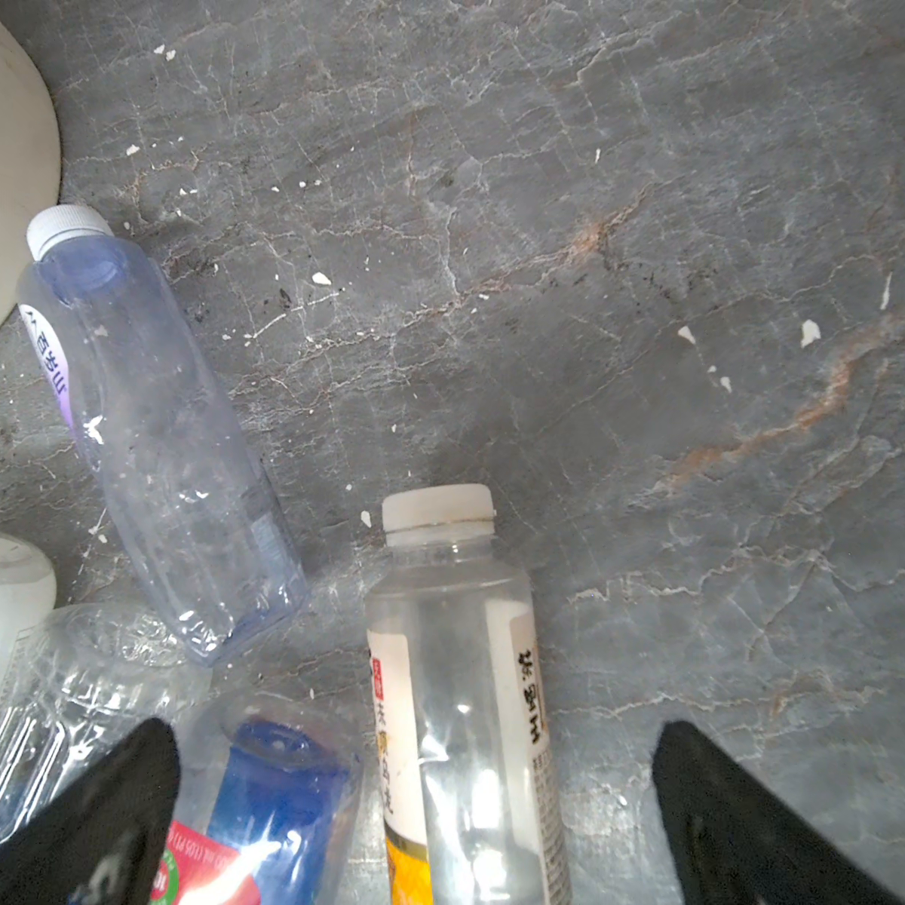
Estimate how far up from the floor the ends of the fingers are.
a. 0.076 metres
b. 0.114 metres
b
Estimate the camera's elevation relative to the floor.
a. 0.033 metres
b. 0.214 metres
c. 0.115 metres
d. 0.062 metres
b
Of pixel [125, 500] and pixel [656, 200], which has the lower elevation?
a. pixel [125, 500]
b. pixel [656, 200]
b
